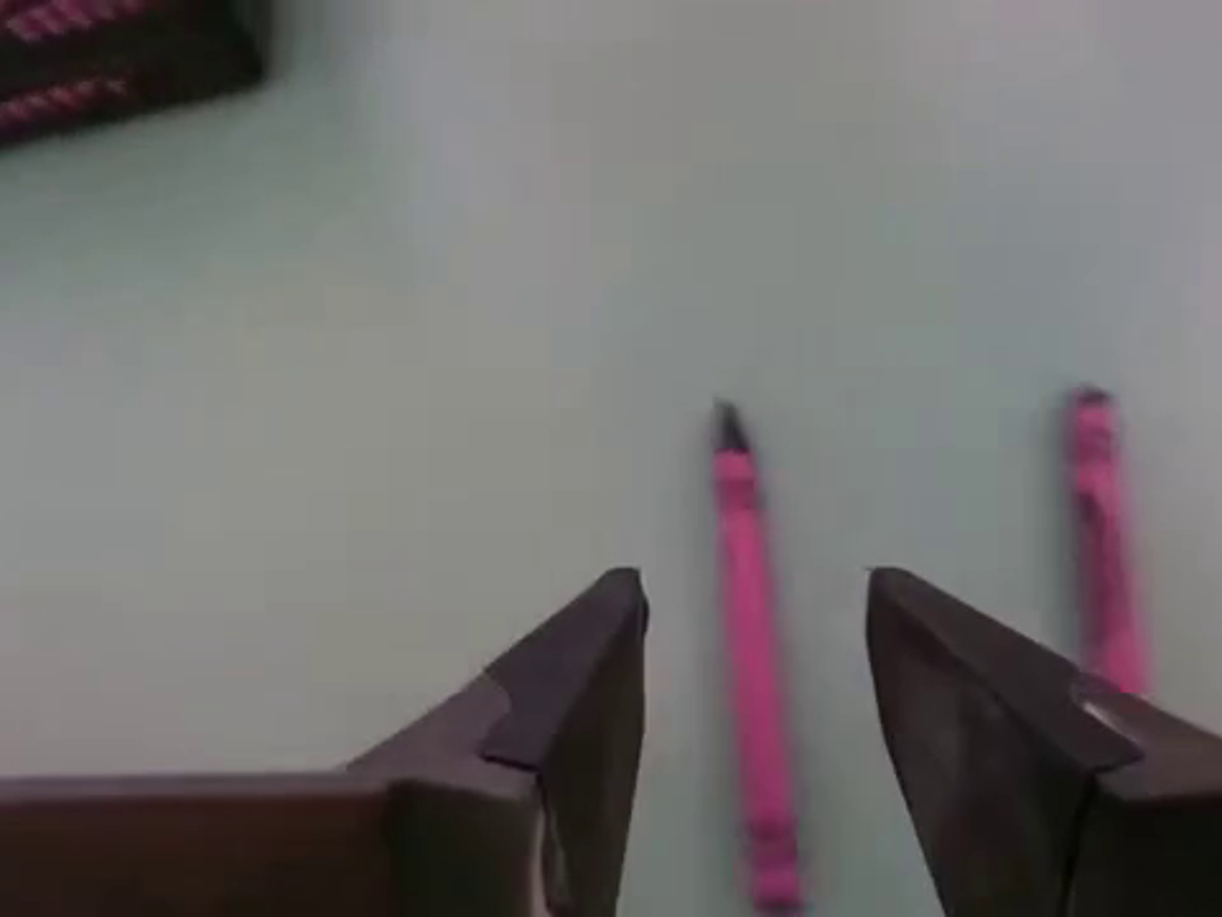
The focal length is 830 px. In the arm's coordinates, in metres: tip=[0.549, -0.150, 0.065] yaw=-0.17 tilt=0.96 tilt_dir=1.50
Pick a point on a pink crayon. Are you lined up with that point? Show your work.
Pink crayon: at (759, 704)
Where the gripper would land, going straight down: (771, 704)
Error right in the picture ≈ -0.002 m
Error up in the picture ≈ 0.001 m
Picture right, in the arm's axes = (cos(yaw), sin(yaw)) = (cos(-0.17), sin(-0.17)) = (0.986, -0.169)
Picture up, in the arm's axes = (-sin(yaw), cos(yaw)) = (0.169, 0.986)
Move = error right × picture right + error up × picture up = -0.002 × (0.986, -0.169) + 0.001 × (0.169, 0.986) = (-0.002, 0.001) m
Goal = tip + move = (0.549, -0.150) + (-0.002, 0.001) = (0.547, -0.149) m
Distance to move = √((-0.002)² + 0.001²) = 0.002 m
Lined up (within 0.02 m)? 0.002 < 0.02, so yes
